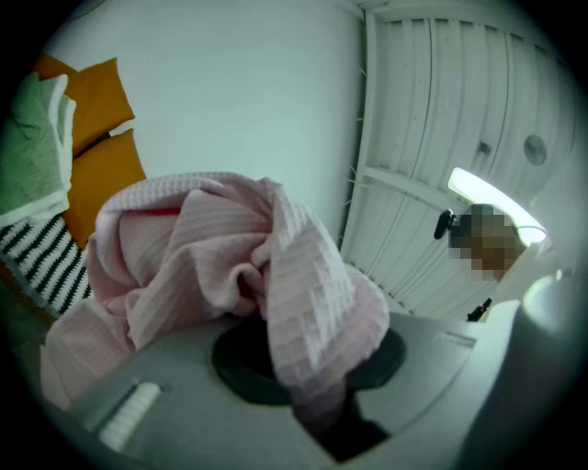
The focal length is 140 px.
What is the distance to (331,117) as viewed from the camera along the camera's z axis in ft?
3.944

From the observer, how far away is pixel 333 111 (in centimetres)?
116.7

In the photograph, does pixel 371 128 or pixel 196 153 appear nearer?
pixel 196 153

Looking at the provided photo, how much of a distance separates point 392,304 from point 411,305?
381mm

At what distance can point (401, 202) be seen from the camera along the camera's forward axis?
1.565m

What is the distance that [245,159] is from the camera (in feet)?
3.373

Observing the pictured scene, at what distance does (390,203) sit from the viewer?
1.696m

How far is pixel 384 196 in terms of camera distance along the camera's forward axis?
174.0 centimetres

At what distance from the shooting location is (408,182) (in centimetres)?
122.9

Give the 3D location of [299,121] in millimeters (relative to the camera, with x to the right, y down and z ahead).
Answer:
(38, -1049, 1079)

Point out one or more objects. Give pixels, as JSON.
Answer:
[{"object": "cloth", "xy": [231, 267]}]

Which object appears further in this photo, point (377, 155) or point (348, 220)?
point (348, 220)

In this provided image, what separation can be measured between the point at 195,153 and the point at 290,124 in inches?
32.90

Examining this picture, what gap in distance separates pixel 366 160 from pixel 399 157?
417mm

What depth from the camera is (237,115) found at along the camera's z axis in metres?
0.788

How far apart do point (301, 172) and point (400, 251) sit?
1.878 metres

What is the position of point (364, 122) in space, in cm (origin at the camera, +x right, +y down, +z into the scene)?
(82.7, -135.6, 130.5)
